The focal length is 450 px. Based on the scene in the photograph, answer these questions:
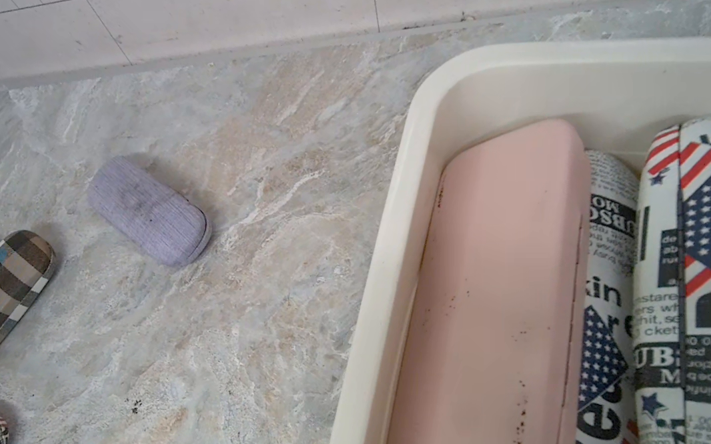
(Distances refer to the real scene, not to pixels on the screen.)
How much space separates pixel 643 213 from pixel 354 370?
0.135 metres

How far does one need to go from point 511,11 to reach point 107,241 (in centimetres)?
48.7

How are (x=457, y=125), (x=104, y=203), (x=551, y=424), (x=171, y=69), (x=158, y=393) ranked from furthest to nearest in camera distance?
1. (x=171, y=69)
2. (x=104, y=203)
3. (x=158, y=393)
4. (x=457, y=125)
5. (x=551, y=424)

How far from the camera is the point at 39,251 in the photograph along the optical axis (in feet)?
1.480

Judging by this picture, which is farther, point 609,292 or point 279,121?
point 279,121

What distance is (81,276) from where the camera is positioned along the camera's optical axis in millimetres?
456

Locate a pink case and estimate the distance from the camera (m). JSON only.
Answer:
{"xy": [490, 333], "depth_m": 0.178}

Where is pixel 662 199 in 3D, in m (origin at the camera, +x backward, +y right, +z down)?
(-0.191, 0.124, -0.007)

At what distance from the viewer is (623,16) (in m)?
0.471

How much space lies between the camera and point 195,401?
0.363 metres

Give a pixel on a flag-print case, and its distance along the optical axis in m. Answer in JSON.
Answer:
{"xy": [700, 333], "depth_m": 0.157}

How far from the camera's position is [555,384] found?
0.522 ft

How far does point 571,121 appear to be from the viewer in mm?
245

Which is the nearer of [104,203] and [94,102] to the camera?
[104,203]

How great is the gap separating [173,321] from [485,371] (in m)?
0.326

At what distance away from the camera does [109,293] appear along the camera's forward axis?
43.9cm

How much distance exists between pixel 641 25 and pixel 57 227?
63.1 centimetres

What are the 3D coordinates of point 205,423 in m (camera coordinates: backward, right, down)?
(-0.352, -0.126, 0.157)

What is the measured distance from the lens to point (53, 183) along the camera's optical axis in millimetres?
531
